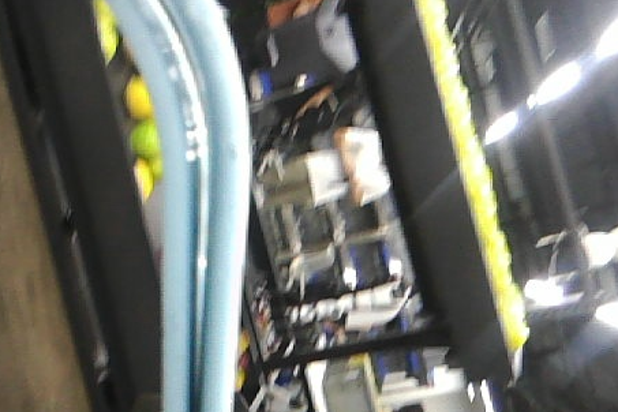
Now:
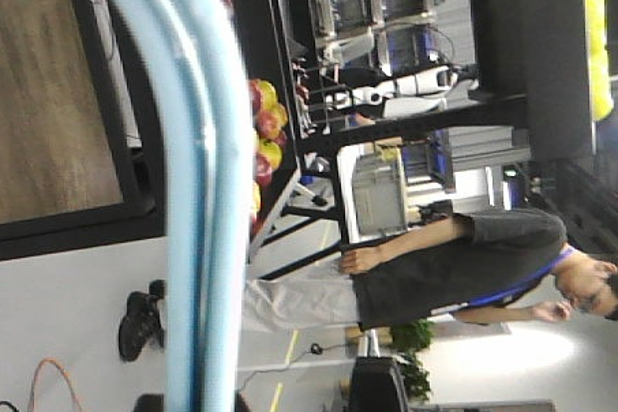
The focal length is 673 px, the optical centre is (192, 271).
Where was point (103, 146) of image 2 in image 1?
[77, 380]
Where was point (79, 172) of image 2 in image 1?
[55, 405]
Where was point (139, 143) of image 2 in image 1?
[110, 376]
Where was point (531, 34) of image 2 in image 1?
[445, 279]
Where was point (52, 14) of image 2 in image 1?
[36, 271]
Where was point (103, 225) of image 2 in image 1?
out of view
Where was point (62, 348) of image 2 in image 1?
out of view
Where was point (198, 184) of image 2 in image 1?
moved
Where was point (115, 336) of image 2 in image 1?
out of view
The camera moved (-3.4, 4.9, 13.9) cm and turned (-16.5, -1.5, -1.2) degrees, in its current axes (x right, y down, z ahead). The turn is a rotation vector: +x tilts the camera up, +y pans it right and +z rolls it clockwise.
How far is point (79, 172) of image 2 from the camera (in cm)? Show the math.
Same point in image 1: (55, 405)
Lens distortion: small
Without the rotation = (55, 405) rotated by (16.5, 1.5, 1.2) degrees = (75, 206)
Shift in y = 206 - 172 = 34 px
Pixels from centre = 206 - 271 = -65 px
Depth = (focal length × move down - pixels from centre × move ahead) / shift = (673 × 4.9 - (-65) × 13.9) / 34 = (3297.7 - (-903.5)) / 34 = 4201.2 / 34 = 123.6 cm
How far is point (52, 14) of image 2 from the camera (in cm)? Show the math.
Same point in image 1: (36, 271)
Lens distortion: small
Without the rotation = (36, 271) rotated by (16.5, 1.5, 1.2) degrees = (50, 69)
Shift in y = 69 - 14 = 55 px
Pixels from centre = 69 - 271 = -202 px
Depth = (focal length × move down - pixels from centre × move ahead) / shift = (673 × 4.9 - (-202) × 13.9) / 55 = (3297.7 - (-2807.8)) / 55 = 6105.5 / 55 = 111.0 cm
